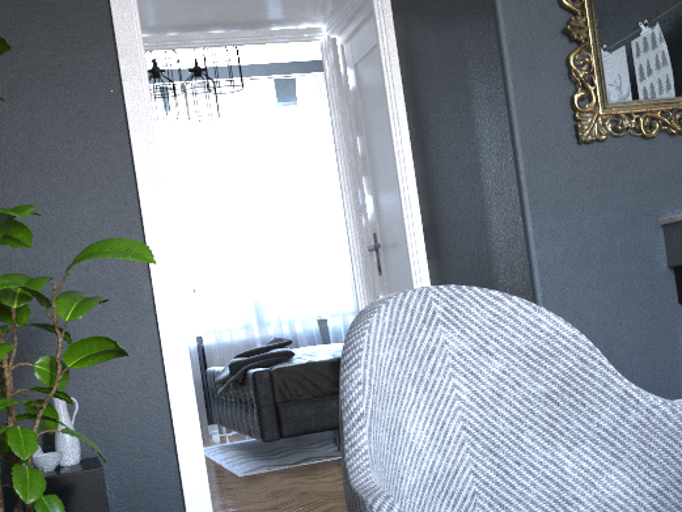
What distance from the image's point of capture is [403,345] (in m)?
1.67

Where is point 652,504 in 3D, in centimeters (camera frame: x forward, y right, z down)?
(168, 46, 37)

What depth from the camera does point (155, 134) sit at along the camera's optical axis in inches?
187

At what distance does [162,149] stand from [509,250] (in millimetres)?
5706

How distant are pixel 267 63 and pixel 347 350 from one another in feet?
27.6

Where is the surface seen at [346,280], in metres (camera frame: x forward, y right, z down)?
(9.59, 0.05, 0.21)

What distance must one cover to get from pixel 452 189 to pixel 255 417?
252 centimetres

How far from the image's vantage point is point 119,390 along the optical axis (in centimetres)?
463

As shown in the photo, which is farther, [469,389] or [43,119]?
[43,119]

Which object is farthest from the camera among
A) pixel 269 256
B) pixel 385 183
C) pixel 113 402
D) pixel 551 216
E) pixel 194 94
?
pixel 269 256

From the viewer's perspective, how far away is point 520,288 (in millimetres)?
3982

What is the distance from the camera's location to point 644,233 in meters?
3.97

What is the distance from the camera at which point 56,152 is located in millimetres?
4660

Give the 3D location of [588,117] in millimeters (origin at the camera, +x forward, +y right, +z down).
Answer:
(3930, 842, -473)

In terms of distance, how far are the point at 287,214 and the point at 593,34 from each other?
18.6 ft

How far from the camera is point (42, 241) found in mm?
4616

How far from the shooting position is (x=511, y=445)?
1715 millimetres

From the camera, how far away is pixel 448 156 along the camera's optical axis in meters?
4.53

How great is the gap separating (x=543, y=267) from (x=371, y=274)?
203 cm

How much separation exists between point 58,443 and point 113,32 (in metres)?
1.62

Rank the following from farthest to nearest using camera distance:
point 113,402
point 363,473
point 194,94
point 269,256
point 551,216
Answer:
point 269,256, point 194,94, point 113,402, point 551,216, point 363,473

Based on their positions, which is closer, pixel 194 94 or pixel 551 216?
pixel 551 216

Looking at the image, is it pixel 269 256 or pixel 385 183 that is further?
pixel 269 256
